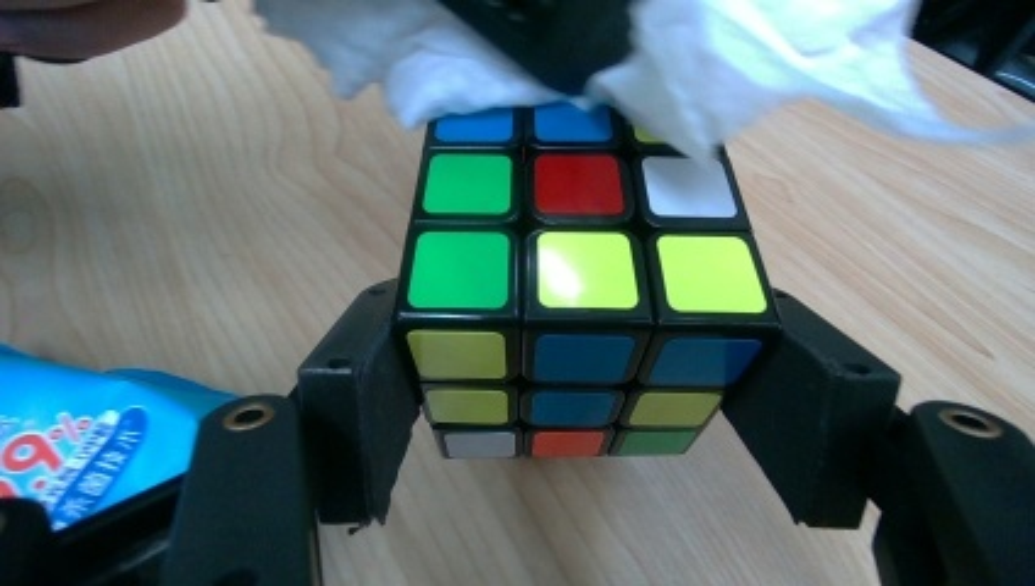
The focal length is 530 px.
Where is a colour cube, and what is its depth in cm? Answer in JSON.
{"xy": [587, 318], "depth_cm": 6.7}
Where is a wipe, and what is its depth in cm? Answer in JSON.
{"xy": [731, 57], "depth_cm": 7.6}
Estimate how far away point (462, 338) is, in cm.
6.9
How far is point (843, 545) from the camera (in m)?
0.149
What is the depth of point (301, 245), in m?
0.203
